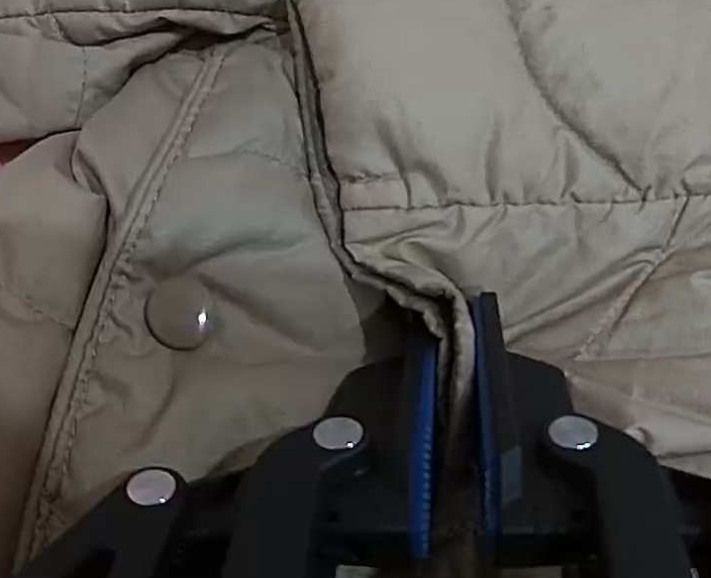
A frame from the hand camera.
In terms of distance to the camera, which is greater: the spot at x=59, y=546 or the snap @ x=178, y=314?
snap @ x=178, y=314
Could you check if the jacket @ x=555, y=109 is closer to the camera than 0.2m?
Yep
How far from the camera would you say the spot at x=350, y=101 is? Report lengths in metres.
0.117
The spot at x=663, y=48 — depth? Report lengths in metres.
0.126
Give the 3D distance separating the jacket @ x=555, y=109 and the spot at x=555, y=258. Report lengths in metres.
0.032
How much distance separates the camera from the spot at x=199, y=7? Report lengths in metres.
0.127
